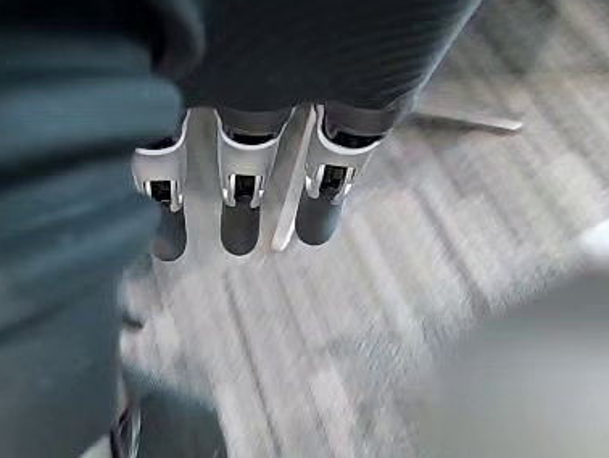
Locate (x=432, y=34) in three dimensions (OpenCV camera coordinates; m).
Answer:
(0.018, -0.028, 0.080)

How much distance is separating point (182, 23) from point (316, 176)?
0.321 feet

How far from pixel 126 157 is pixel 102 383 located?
31 millimetres

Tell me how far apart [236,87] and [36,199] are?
0.04 meters

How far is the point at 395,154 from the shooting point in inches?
28.47

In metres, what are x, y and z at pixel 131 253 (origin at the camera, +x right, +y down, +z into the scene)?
(-0.022, 0.003, 0.061)

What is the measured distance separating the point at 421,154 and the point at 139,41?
0.69 meters

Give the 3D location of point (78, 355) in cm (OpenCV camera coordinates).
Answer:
(-2.8, 1.6, 5.6)

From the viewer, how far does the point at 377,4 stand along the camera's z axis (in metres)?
0.07

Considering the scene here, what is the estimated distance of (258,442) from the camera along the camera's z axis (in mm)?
588

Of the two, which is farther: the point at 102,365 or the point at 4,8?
the point at 102,365

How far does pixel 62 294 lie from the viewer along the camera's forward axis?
0.168 ft

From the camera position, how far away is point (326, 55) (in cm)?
7.8

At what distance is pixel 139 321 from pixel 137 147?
0.71m

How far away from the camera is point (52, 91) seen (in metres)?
0.05

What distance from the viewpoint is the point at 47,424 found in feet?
0.18

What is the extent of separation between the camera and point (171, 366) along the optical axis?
66.9 cm

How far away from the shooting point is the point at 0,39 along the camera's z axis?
4.2cm

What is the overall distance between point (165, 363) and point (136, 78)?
681 mm
